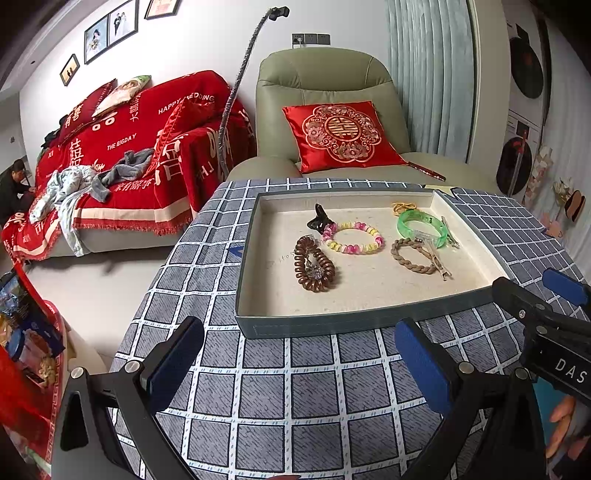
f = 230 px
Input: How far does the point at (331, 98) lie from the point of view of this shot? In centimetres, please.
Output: The depth is 89.1 cm.
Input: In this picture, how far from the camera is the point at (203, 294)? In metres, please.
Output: Roughly 0.227 m.
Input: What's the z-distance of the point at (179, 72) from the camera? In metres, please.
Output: Around 1.088 m.
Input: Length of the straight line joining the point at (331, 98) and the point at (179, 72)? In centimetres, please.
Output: roughly 118.0 cm
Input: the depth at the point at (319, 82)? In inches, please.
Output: Estimated at 34.4 in.
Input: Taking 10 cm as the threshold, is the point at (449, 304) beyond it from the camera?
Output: Yes
